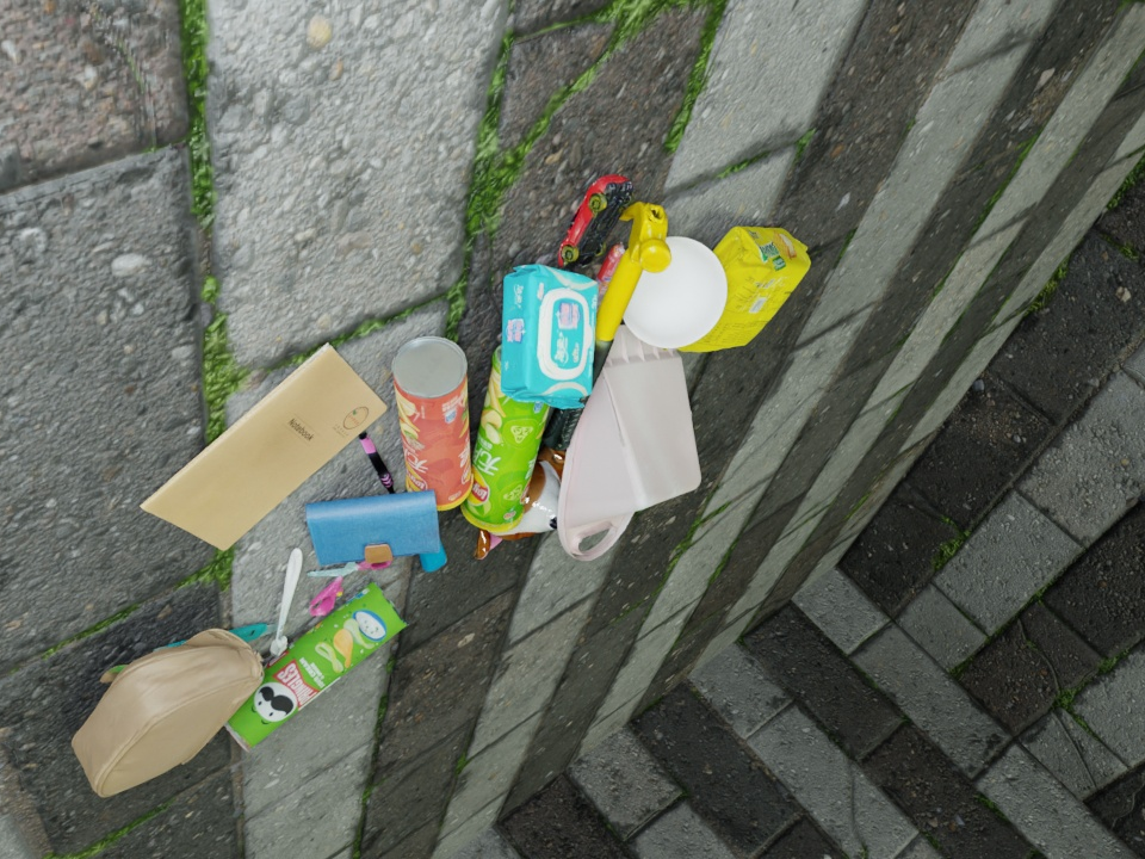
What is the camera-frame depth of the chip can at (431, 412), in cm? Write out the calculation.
Edges: (432, 336), (439, 510)
True size across the line of sight ≈ 17.2 cm
Apparent size = sqrt((439 - 432)^2 + (510 - 336)^2) = 174 px
Focal length ≈ 1090 px
Depth = focal length * true size / apparent size = 1090 * 17.2 / 174 = 107.7 cm
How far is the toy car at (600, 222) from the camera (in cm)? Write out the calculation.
Edges: (620, 174), (568, 270)
True size across the line of sight ≈ 10.3 cm
Apparent size = sqrt((620 - 568)^2 + (270 - 174)^2) = 109 px
Depth = focal length * true size / apparent size = 1090 * 10.3 / 109 = 103.0 cm
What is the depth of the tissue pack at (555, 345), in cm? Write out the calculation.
Edges: (549, 266), (549, 405)
True size across the line of sight ≈ 13.4 cm
Apparent size = 405 - 266 = 139 px
Depth = focal length * true size / apparent size = 1090 * 13.4 / 139 = 105.1 cm
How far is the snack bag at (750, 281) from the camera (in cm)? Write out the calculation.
Edges: (781, 228), (684, 351)
True size across the line of sight ≈ 18.8 cm
Apparent size = sqrt((781 - 684)^2 + (351 - 228)^2) = 157 px
Depth = focal length * true size / apparent size = 1090 * 18.8 / 157 = 130.5 cm
